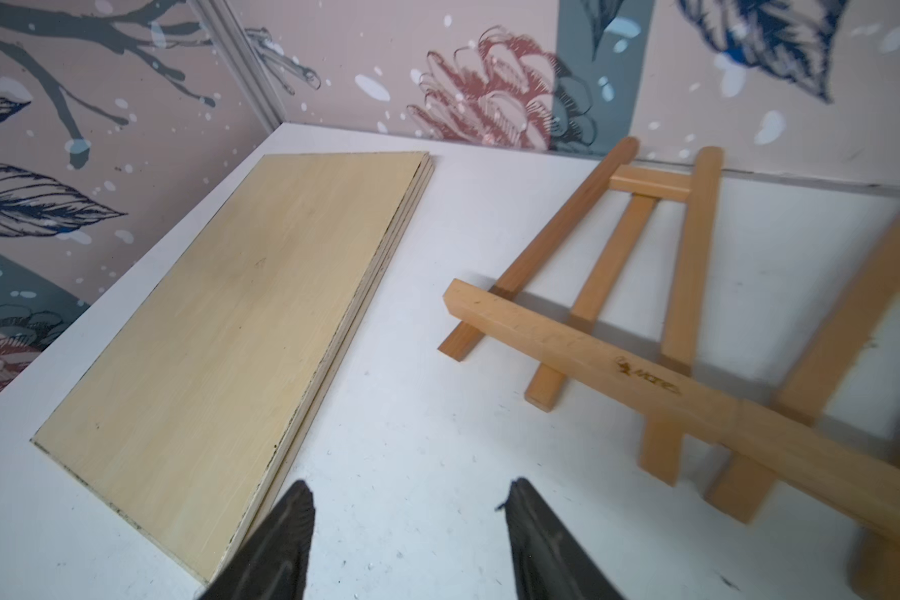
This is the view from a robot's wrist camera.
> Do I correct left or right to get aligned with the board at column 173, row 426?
Left
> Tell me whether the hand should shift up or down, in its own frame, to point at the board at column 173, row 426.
Down
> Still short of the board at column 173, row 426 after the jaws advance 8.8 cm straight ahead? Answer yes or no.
Yes
